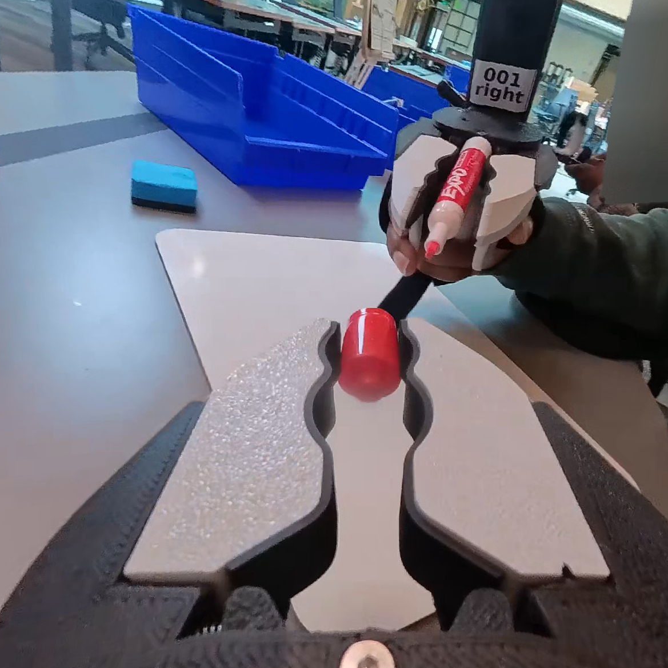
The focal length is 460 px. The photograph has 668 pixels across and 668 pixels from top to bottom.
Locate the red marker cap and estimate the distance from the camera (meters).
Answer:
(368, 362), 0.124 meters

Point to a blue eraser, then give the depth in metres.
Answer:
(164, 183), 0.400 metres

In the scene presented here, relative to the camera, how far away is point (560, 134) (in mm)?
2253

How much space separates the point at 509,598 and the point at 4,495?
0.187 metres

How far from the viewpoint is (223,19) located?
9.964 ft

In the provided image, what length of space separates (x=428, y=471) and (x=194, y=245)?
32.7 cm

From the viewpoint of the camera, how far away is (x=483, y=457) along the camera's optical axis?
79 mm

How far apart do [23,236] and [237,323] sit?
150mm

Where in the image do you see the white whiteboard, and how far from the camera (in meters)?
[261, 276], 0.356 meters

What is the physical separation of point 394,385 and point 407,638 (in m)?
0.080

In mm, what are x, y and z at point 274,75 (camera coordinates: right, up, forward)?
(-83, 385, 727)

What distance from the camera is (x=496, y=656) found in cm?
4.8

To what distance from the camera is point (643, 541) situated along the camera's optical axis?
0.063 metres

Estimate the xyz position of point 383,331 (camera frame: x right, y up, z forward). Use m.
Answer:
(0.016, 0.000, 0.133)

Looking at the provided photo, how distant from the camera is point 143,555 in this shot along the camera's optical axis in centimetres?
6.6

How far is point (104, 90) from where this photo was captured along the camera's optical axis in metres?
0.650

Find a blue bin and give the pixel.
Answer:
[261,116]

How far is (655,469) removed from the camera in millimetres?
288
